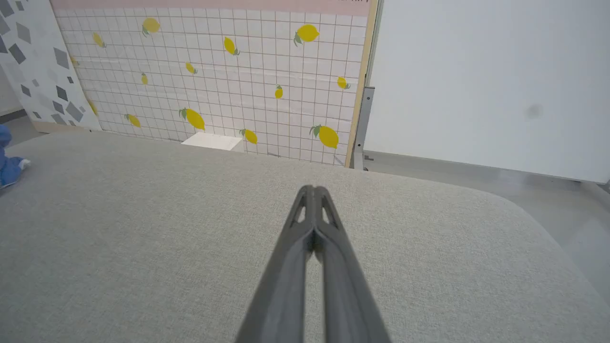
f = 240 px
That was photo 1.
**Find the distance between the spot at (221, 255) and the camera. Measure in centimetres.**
25.7 cm

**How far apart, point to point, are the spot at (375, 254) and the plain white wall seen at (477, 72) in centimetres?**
91.7 cm

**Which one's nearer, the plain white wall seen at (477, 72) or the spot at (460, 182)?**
The plain white wall seen at (477, 72)

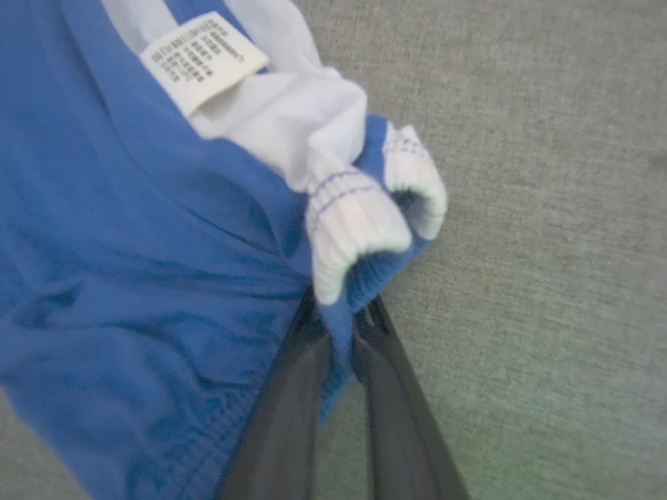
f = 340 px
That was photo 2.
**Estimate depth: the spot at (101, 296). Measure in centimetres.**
10.3 cm

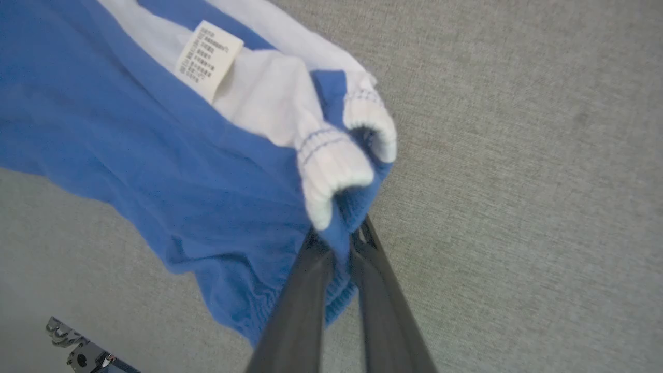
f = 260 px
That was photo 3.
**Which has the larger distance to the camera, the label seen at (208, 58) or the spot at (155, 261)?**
The spot at (155, 261)

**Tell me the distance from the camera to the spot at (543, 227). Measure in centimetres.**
11.2 cm

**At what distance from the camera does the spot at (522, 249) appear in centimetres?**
11.3 cm

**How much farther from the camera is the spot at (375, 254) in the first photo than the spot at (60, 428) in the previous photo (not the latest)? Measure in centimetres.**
17.3 cm

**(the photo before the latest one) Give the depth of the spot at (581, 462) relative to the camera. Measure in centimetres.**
8.5 cm

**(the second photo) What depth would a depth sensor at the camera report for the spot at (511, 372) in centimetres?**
8.9 cm

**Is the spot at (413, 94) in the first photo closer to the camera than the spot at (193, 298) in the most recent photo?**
Nope

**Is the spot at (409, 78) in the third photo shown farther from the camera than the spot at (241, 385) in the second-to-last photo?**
Yep

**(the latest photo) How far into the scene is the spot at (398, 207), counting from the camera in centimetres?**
12.2 cm

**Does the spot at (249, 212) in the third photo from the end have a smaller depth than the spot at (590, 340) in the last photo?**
Nope

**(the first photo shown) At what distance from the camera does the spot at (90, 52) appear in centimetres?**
93.8 cm

